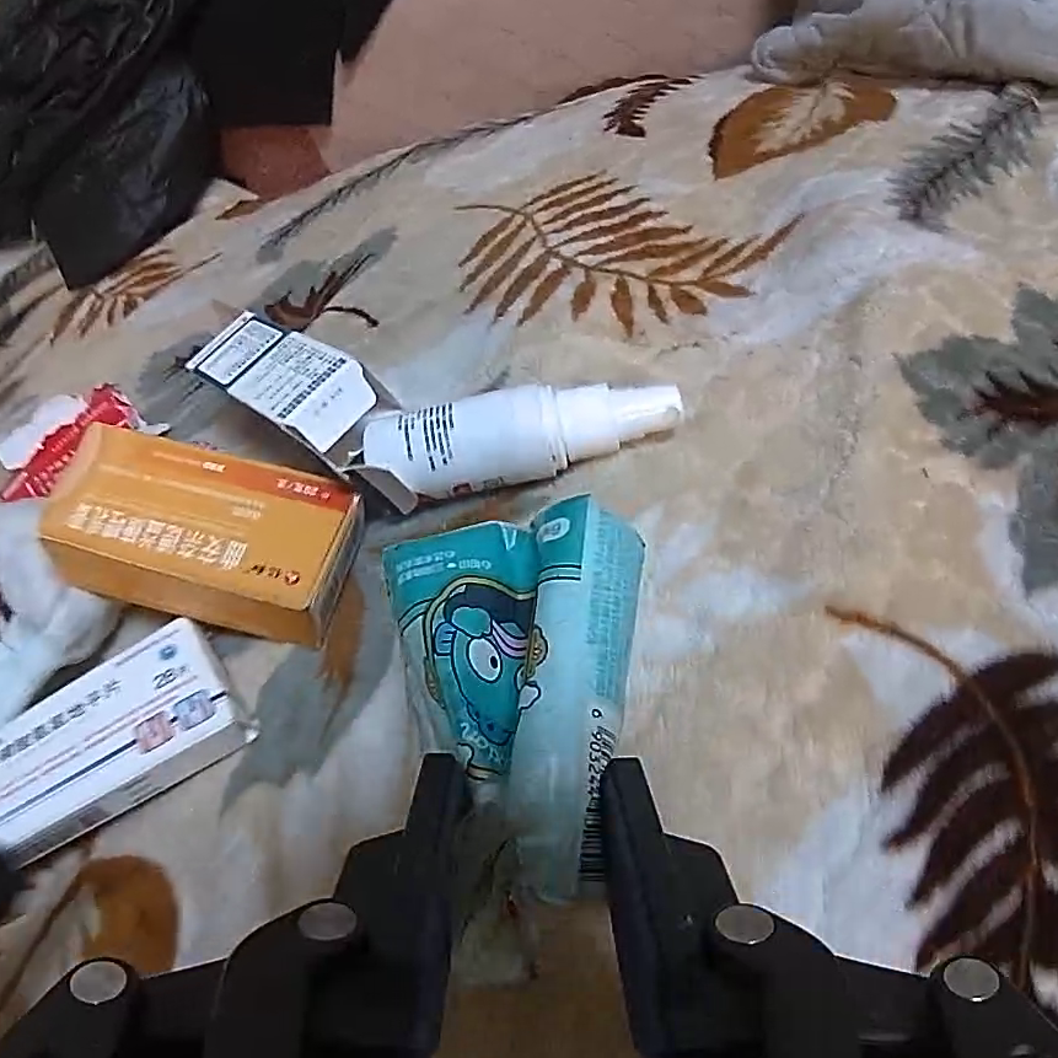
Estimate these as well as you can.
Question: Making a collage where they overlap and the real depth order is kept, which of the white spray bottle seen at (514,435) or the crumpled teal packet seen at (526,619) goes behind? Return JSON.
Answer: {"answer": "the white spray bottle"}

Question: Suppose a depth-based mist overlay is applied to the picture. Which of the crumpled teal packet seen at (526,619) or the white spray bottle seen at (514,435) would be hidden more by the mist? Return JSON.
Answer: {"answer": "the white spray bottle"}

